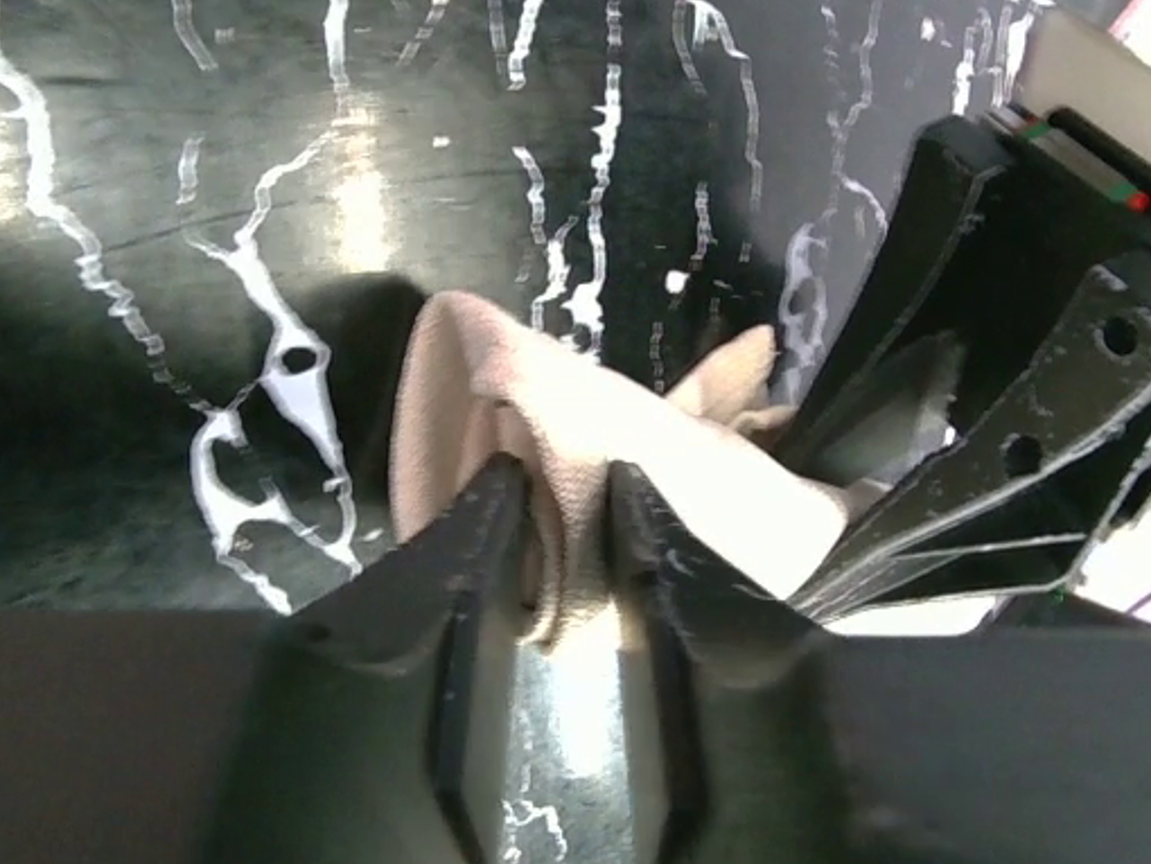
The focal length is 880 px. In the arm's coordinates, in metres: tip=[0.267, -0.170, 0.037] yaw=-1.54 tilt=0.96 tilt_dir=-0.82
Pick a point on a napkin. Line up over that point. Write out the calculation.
Napkin: pixel (513, 382)
Going straight down, the gripper lands at: (457, 433)
Error right in the picture ≈ -0.008 m, after correcting for the viewing angle (in raw pixels, the point is right of the landing spot)
Error up in the picture ≈ 0.018 m
Picture right, in the arm's axes = (cos(yaw), sin(yaw)) = (cos(-1.54), sin(-1.54)) = (0.031, -1.000)
Picture up, in the arm's axes = (-sin(yaw), cos(yaw)) = (1.000, 0.031)
Move = error right × picture right + error up × picture up = -0.008 × (0.031, -1.000) + 0.018 × (1.000, 0.031) = (0.018, 0.009) m
Target = tip + move = (0.267, -0.170) + (0.018, 0.009) = (0.285, -0.161) m
Distance to move = √(0.018² + 0.009²) = 0.02012 m
Lined up before the move (within 0.02 m)? 0.02012 ≥ 0.02, so no
